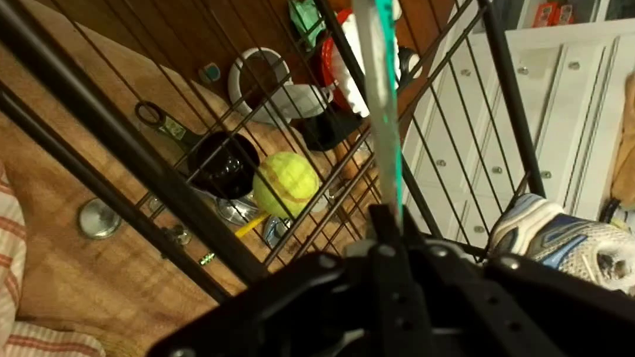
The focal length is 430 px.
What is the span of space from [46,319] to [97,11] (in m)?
0.315

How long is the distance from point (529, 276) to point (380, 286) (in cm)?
4.3

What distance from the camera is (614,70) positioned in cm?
142.3

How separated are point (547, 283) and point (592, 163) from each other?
1.523 m

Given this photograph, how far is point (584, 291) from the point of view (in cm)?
10.8

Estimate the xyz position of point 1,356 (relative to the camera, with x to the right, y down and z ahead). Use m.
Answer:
(-0.276, 0.155, 0.368)

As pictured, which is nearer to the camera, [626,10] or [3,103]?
[3,103]

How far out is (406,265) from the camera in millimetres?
118

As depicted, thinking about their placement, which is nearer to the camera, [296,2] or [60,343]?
[60,343]

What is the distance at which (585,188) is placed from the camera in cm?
139.3

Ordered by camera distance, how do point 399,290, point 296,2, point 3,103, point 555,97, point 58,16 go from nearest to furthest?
point 399,290 < point 3,103 < point 58,16 < point 296,2 < point 555,97

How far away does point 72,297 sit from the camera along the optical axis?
17.57 inches

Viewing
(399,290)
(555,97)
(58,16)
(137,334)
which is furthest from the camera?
(555,97)

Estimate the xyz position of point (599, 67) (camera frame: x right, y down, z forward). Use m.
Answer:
(0.932, -0.365, 1.456)

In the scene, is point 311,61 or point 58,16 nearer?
point 58,16

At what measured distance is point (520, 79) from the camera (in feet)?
5.422

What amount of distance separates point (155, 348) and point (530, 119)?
1.709 meters

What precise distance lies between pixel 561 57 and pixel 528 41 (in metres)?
0.158

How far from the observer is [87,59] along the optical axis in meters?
0.424

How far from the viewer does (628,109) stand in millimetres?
1364

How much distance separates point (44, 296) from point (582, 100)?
1602 mm

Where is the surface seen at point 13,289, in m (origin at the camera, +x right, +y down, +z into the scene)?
(-0.265, 0.096, 0.368)

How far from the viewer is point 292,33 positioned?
1.950ft
